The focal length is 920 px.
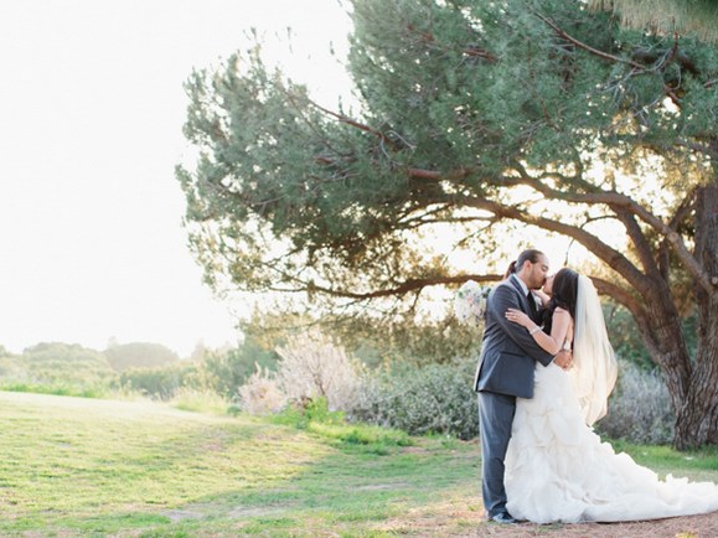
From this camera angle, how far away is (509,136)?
34.5 feet

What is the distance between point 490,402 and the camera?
6.99 metres

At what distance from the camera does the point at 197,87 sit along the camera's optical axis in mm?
14138

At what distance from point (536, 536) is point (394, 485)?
16.5ft

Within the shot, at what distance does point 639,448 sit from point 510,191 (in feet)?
15.9

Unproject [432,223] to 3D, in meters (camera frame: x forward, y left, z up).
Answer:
(14.39, -1.15, 0.71)

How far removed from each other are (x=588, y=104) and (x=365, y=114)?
3576 millimetres

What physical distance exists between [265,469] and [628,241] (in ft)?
26.4

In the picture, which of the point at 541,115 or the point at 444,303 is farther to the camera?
the point at 444,303

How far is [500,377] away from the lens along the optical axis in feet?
22.7

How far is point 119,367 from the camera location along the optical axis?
40.2 meters

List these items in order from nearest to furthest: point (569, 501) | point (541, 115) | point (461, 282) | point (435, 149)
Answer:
1. point (569, 501)
2. point (541, 115)
3. point (435, 149)
4. point (461, 282)

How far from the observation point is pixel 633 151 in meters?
10.2

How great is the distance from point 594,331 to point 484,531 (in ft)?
6.15

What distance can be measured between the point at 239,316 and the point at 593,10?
351 inches

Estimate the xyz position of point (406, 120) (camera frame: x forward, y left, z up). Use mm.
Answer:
(12288, -631, 1983)

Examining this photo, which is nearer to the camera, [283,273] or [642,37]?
[642,37]

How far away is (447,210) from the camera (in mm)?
14042

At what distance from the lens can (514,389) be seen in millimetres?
6864

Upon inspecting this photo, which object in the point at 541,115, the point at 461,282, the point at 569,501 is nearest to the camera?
the point at 569,501

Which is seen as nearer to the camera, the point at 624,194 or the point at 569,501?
the point at 569,501

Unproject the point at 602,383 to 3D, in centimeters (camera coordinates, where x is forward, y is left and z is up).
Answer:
(732, -194, -92)

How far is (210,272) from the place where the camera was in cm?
1430
